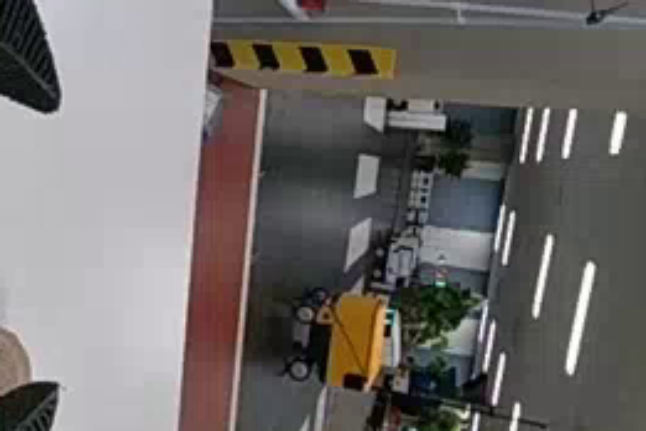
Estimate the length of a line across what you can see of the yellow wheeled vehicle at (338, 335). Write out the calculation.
Real size: about 72.9 cm
Edges: (331, 384), (344, 295)
Size in pixels = sqrt((344 - 331)^2 + (384 - 295)^2) = 90 px
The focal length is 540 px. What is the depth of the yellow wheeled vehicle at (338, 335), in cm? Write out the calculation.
Distance = focal length * real size / size in pixels = 540 * 72.9 / 90 = 437.4 cm
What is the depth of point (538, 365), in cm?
755.6
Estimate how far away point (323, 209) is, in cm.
513.2
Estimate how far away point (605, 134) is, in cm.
604.1
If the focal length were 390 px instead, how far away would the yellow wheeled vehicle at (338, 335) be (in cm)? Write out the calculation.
Distance = focal length * real size / size in pixels = 390 * 72.9 / 90 = 315.9 cm
